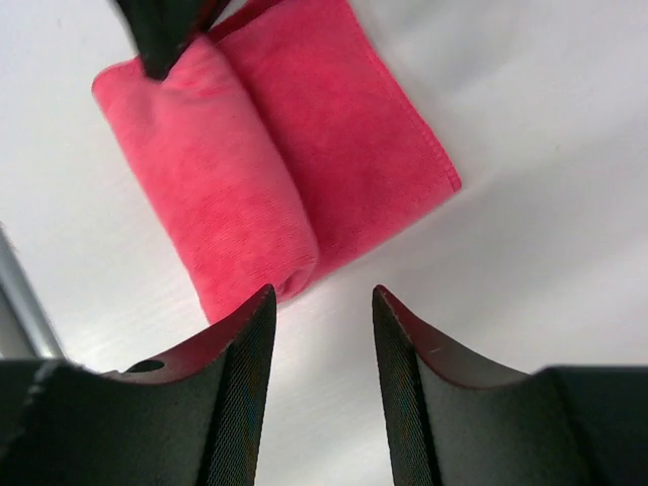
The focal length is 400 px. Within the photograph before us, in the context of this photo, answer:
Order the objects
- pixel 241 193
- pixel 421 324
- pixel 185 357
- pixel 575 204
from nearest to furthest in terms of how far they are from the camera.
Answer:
pixel 185 357
pixel 421 324
pixel 241 193
pixel 575 204

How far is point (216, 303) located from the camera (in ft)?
0.613

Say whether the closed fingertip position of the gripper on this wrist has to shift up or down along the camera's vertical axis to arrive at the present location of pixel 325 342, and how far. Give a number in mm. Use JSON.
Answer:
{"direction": "down", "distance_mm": 40}

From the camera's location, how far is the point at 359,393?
232 millimetres

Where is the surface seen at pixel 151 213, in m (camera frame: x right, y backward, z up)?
(-0.110, -0.244, 0.020)

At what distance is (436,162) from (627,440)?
201mm

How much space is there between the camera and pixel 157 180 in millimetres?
193

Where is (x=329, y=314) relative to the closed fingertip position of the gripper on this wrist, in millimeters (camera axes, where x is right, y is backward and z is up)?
(2, -83, -23)

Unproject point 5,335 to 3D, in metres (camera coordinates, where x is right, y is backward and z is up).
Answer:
(-0.216, -0.262, -0.060)

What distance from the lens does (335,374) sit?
233 mm

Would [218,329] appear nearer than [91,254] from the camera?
Yes

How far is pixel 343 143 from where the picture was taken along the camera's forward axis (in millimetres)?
222

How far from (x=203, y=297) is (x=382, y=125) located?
13.3 centimetres

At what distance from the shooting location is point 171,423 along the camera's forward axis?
0.054 m

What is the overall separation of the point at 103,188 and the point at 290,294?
14.6 centimetres

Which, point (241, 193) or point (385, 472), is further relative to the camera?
point (385, 472)

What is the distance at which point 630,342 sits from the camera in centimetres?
21.5

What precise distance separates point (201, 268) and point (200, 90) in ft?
0.286

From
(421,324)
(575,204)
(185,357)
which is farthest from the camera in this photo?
(575,204)

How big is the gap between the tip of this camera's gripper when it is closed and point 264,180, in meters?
0.065

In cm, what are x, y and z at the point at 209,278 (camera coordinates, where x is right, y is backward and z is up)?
(-5.6, -18.7, -1.6)

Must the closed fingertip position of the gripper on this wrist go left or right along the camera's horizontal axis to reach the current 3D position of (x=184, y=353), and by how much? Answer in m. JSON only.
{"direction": "left", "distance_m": 0.029}

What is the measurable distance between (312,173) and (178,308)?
117 millimetres

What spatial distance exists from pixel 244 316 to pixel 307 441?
16.2 cm

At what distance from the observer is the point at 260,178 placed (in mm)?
183

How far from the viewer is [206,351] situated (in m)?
0.085

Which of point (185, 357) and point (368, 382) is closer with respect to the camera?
point (185, 357)
